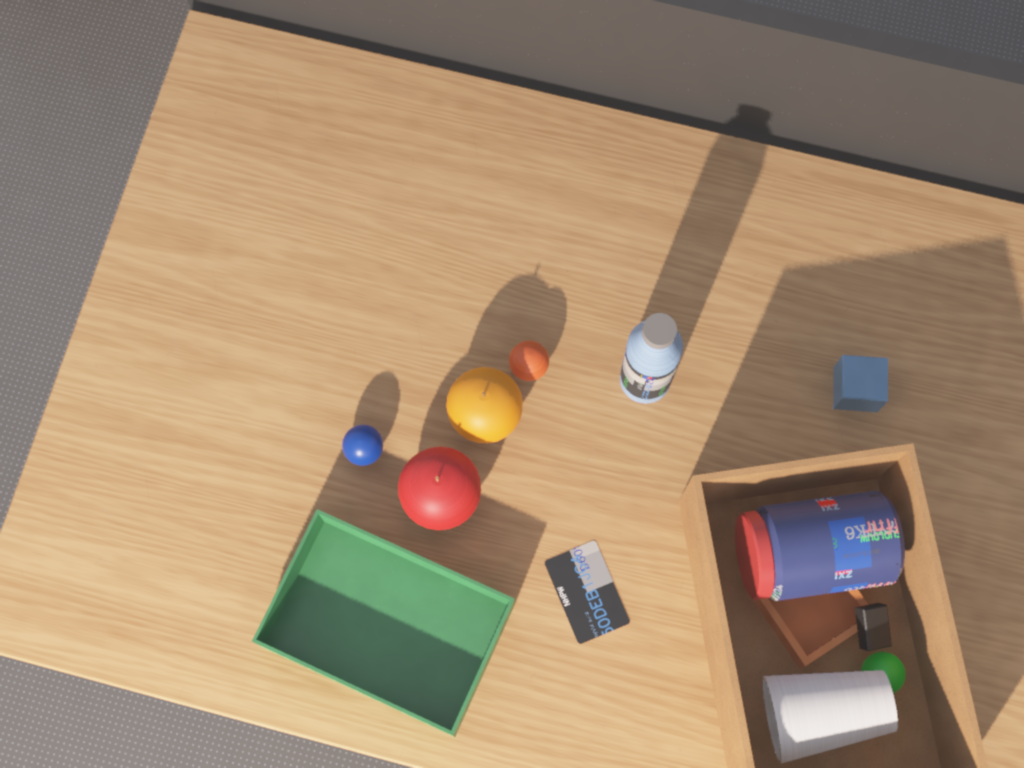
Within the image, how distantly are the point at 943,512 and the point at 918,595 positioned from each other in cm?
11.2

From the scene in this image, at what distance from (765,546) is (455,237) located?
1.495ft

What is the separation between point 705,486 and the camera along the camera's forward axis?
4.281 ft

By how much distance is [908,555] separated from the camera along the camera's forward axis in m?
1.329

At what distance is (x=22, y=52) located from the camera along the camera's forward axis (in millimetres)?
2519

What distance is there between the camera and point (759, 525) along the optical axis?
1275 millimetres

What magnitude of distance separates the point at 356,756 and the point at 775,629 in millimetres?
1025

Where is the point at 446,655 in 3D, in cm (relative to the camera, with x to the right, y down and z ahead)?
(-6.2, 25.5, 135.4)

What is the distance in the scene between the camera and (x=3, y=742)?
2197 millimetres

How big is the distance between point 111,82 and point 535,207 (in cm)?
129.5

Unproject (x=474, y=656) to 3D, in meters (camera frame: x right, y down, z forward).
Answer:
(-0.035, 0.256, 1.353)

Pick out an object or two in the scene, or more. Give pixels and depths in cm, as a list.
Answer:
- block (860,383): 138.2 cm

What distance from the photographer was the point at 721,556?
1.378m

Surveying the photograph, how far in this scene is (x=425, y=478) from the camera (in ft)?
4.366

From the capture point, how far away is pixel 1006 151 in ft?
4.653

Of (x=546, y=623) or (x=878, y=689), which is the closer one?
(x=878, y=689)

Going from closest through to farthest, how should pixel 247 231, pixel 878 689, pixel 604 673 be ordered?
pixel 878 689, pixel 604 673, pixel 247 231
